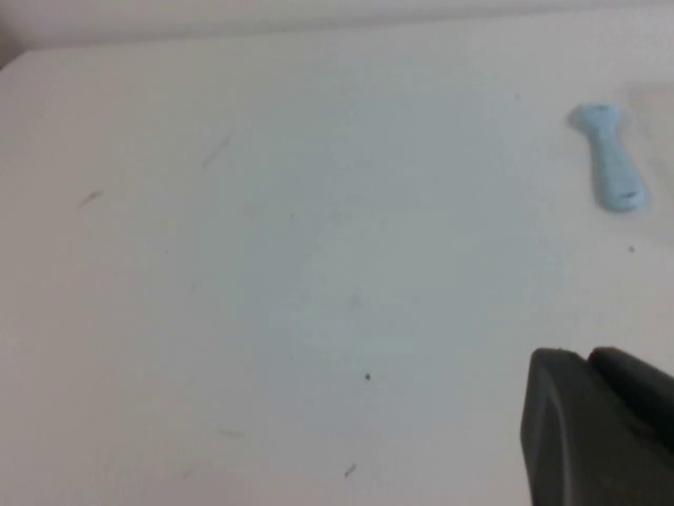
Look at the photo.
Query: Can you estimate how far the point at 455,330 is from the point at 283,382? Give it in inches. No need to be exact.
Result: 3 in
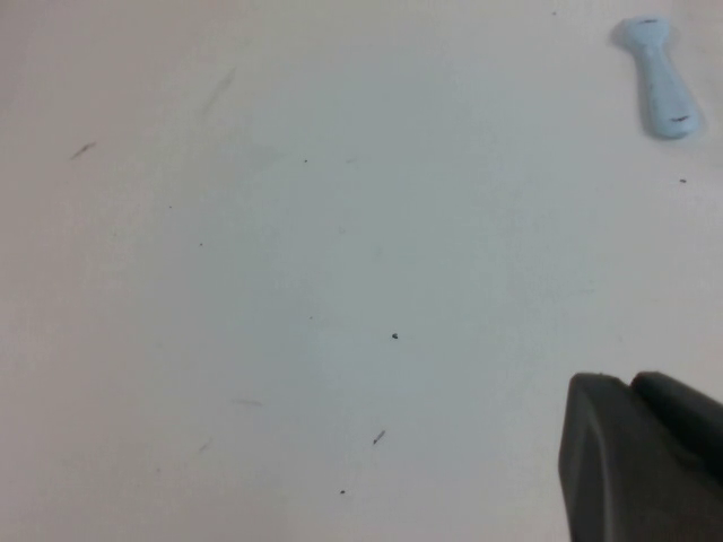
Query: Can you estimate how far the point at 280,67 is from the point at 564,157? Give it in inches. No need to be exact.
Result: 9 in
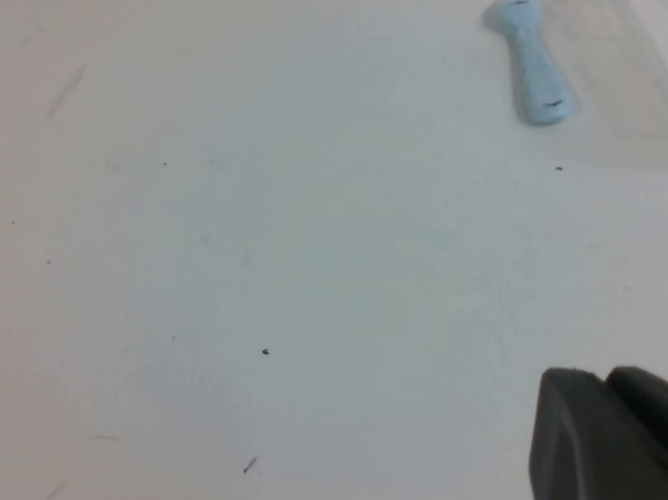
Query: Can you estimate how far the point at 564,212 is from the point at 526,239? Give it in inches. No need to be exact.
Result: 1 in
